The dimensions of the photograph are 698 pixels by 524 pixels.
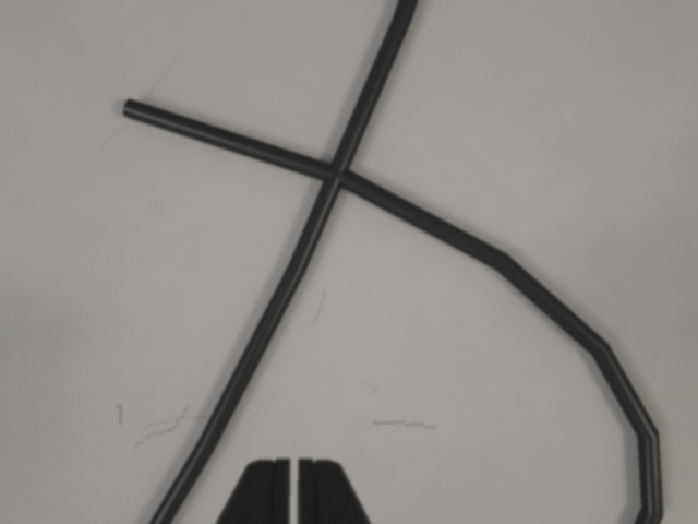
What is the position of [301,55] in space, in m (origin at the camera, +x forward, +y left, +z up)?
(0.155, 0.012, 0.052)

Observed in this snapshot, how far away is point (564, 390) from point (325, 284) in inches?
2.49

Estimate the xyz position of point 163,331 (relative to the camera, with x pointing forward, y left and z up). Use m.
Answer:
(0.154, 0.047, -0.018)

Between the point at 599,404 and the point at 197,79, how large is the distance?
12.8cm

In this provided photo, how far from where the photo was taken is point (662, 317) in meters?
0.15

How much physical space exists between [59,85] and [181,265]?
57 millimetres

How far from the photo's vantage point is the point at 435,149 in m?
0.15

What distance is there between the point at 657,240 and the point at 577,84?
0.140ft

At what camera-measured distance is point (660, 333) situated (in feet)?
0.50

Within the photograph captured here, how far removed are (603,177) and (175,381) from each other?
0.385ft

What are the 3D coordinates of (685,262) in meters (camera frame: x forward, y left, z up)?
(0.153, -0.081, 0.000)

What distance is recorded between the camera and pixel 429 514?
0.15m

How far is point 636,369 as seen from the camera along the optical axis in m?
0.15

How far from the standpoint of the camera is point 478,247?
0.15 m

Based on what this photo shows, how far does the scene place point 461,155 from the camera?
0.506ft

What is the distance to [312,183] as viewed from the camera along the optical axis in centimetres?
15.4

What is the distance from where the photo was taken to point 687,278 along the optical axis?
0.15 metres
